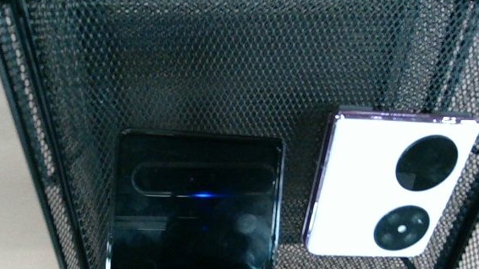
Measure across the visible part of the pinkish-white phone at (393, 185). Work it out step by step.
Actual span ≈ 7.5 cm
Edges: (314, 181), (454, 189)
Span in pixels = √((454 − 314)² + (189 − 181)²) = 140 px
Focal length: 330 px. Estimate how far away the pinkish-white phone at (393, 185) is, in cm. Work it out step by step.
Distance = focal length × actual span ÷ span in pixels = 330 × 7.5 ÷ 140 = 17.7 cm
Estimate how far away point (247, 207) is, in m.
0.142
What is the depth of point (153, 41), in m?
0.260
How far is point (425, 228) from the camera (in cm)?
18.3
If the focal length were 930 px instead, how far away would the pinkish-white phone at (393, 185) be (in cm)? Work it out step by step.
Distance = focal length × actual span ÷ span in pixels = 930 × 7.5 ÷ 140 = 49.8 cm
